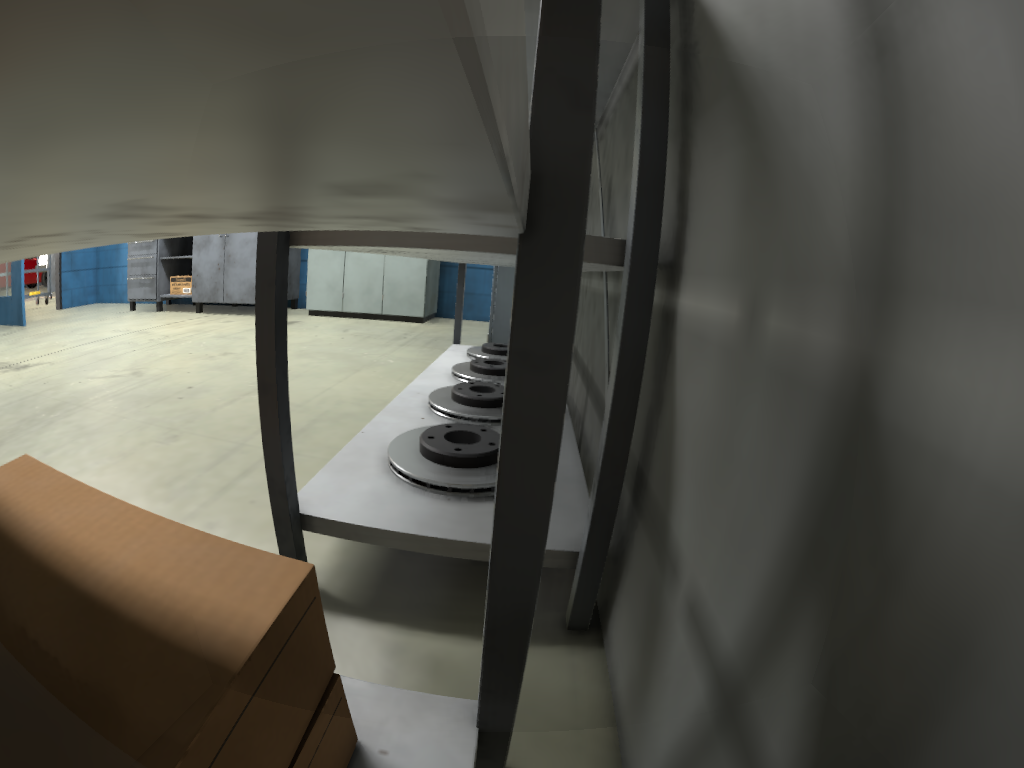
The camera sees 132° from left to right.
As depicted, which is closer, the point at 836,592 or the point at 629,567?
the point at 836,592

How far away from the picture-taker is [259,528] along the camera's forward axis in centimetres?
66.6

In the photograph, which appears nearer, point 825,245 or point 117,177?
point 117,177

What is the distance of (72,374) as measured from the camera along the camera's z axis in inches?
50.01

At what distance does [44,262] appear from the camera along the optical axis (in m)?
5.375

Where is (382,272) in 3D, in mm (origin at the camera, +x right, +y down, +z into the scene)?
(-993, -855, 3230)

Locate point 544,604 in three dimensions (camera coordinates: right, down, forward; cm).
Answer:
(4.7, 32.1, 59.0)

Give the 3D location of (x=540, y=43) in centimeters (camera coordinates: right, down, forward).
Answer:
(1.3, -15.8, 16.4)

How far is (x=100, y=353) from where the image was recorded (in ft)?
5.390

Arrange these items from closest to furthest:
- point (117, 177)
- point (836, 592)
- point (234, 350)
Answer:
point (117, 177)
point (836, 592)
point (234, 350)

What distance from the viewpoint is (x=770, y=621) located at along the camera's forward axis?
0.604 ft

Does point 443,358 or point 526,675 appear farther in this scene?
point 443,358

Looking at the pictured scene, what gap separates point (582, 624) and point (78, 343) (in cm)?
311.9

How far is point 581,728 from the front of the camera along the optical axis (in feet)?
1.247

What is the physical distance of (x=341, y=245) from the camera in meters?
0.454

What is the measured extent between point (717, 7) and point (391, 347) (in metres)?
2.231

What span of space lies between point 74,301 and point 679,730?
653.8 cm

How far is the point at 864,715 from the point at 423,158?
223 mm

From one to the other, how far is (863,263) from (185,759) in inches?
12.96

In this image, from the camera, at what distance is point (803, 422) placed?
0.191 meters

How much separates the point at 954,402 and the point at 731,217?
0.770 feet

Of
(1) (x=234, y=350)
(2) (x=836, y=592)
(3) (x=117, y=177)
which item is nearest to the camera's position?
(3) (x=117, y=177)

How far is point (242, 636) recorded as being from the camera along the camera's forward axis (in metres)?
0.146
